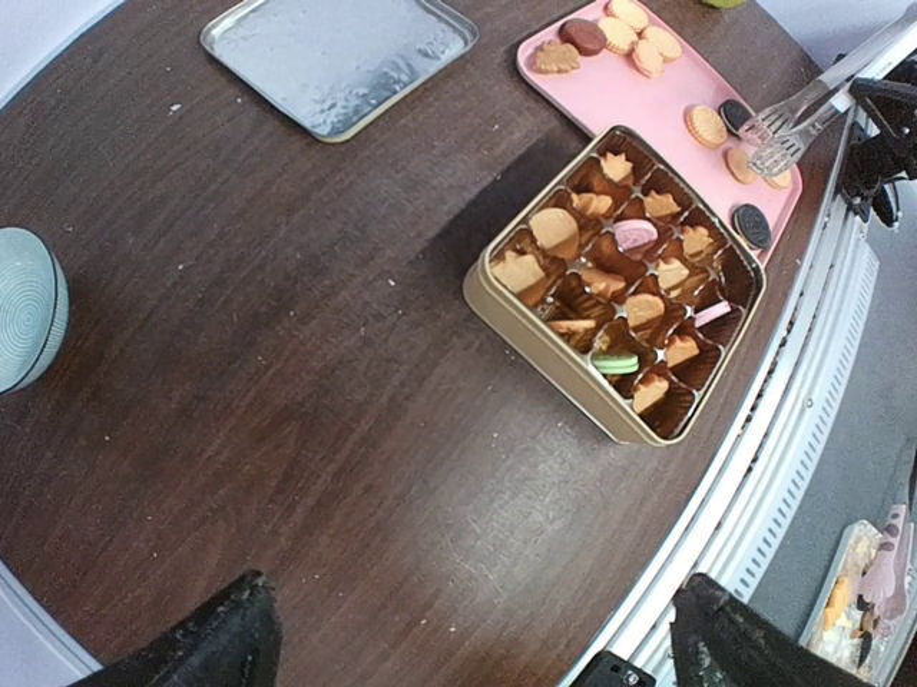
Relative to the gripper's fingertips, what are the x, y and z of the pink cookie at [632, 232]? Camera axes x right, y down, z forward; units cm.
(11.7, -14.4, 23.8)

